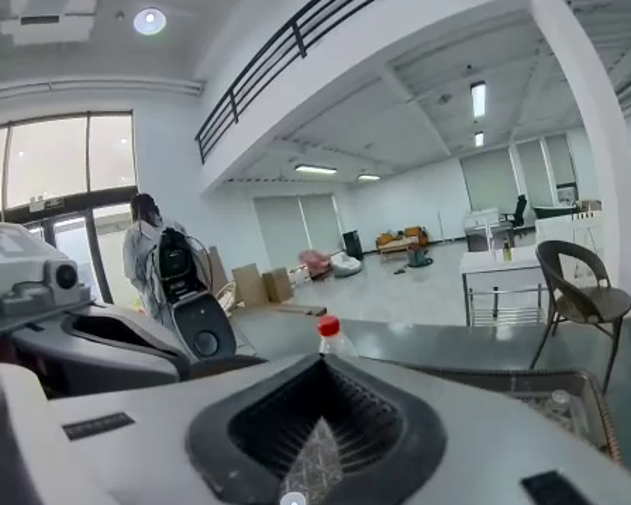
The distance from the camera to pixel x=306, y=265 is 5.2 m.
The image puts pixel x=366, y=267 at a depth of 5.2 m.
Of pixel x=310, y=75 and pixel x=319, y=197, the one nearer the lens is pixel x=310, y=75.
